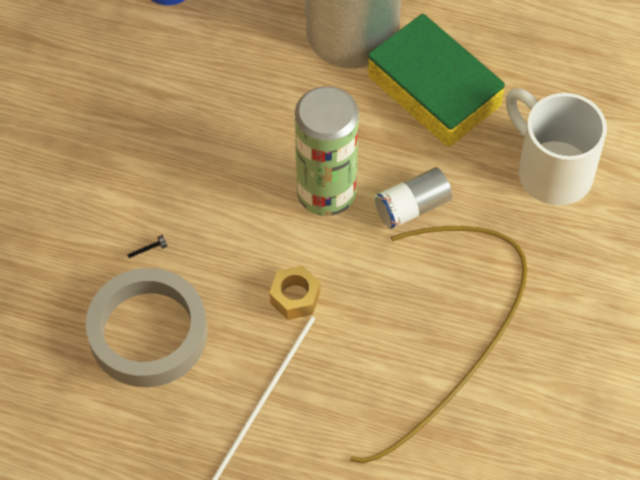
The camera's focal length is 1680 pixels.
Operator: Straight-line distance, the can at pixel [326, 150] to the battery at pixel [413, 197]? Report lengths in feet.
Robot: 0.4
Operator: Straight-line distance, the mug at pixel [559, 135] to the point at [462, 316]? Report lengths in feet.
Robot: 0.6
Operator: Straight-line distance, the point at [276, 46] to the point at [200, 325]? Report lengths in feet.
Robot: 1.0
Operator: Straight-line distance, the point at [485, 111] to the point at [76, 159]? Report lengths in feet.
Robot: 1.2
